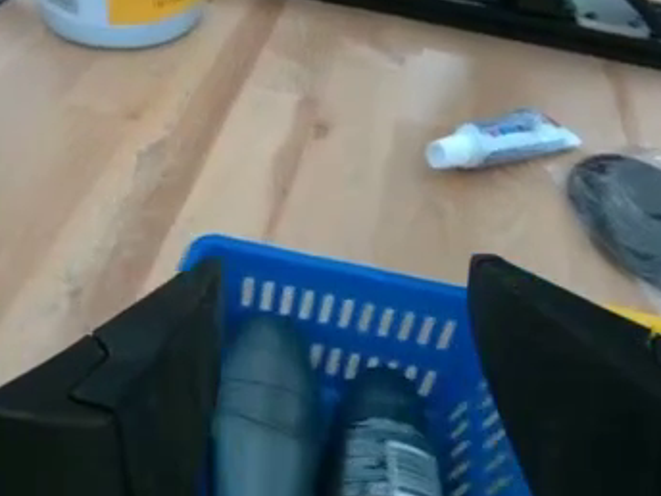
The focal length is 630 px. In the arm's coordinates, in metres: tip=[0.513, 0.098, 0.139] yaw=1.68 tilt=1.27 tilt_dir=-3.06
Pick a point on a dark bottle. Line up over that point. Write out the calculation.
Dark bottle: at (252, 396)
Where the gripper would land: below the picture
Error right in the picture ≈ -0.014 m
Error up in the picture ≈ 0.031 m
Picture right, in the arm's axes = (cos(yaw), sin(yaw)) = (cos(1.68), sin(1.68)) = (-0.109, 0.994)
Picture up, in the arm's axes = (-sin(yaw), cos(yaw)) = (-0.994, -0.109)
Move = error right × picture right + error up × picture up = -0.014 × (-0.109, 0.994) + 0.031 × (-0.994, -0.109) = (-0.029, -0.017) m
Target = tip + move = (0.513, 0.098) + (-0.029, -0.017) = (0.484, 0.081) m
Distance to move = √((-0.029)² + (-0.017)²) = 0.034 m
Already lined up (within 0.02 m)? 0.034 ≥ 0.02, so no
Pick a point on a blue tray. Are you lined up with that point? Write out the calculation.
Blue tray: at (321, 297)
Where the gripper would land: below the picture
Error right in the picture ≈ 0.008 m
Error up in the picture ≈ 0.067 m
Picture right, in the arm's axes = (cos(yaw), sin(yaw)) = (cos(1.68), sin(1.68)) = (-0.109, 0.994)
Picture up, in the arm's axes = (-sin(yaw), cos(yaw)) = (-0.994, -0.109)
Move = error right × picture right + error up × picture up = 0.008 × (-0.109, 0.994) + 0.067 × (-0.994, -0.109) = (-0.067, 0.001) m
Target = tip + move = (0.513, 0.098) + (-0.067, 0.001) = (0.446, 0.099) m
Distance to move = √((-0.067)² + 0.001²) = 0.067 m
Lined up (within 0.02 m)? 0.067 ≥ 0.02, so no
